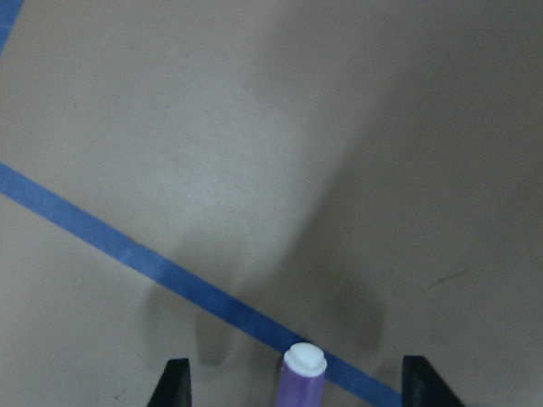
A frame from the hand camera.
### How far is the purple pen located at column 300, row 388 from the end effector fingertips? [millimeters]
12 millimeters

